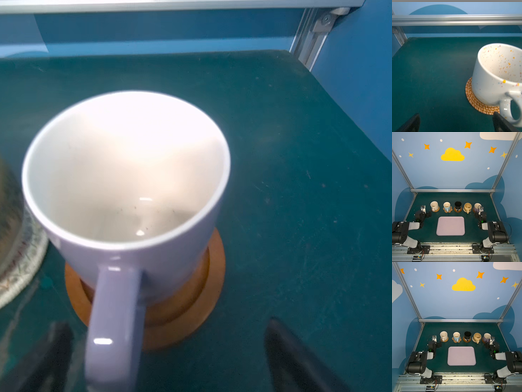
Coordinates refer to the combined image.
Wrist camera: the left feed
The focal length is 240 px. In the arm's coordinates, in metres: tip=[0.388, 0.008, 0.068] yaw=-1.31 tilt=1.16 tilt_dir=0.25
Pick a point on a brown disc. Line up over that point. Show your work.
Brown disc: pixel (188, 317)
Going straight down, the gripper lands at: (157, 358)
Error right in the image: about 0.019 m
Error up in the image: about 0.019 m
Image right, in the arm's axes = (cos(yaw), sin(yaw)) = (cos(-1.31), sin(-1.31)) = (0.258, -0.966)
Image up, in the arm's axes = (-sin(yaw), cos(yaw)) = (0.966, 0.258)
Move = error right * image right + error up * image up = 0.019 * (0.258, -0.966) + 0.019 * (0.966, 0.258) = (0.023, -0.013) m
New position = tip + move = (0.388, 0.008) + (0.023, -0.013) = (0.411, -0.005) m
Length of the move = sqrt(0.023^2 + (-0.013)^2) = 0.026 m
Lined up already (within 0.02 m)? 0.026 >= 0.02, so no
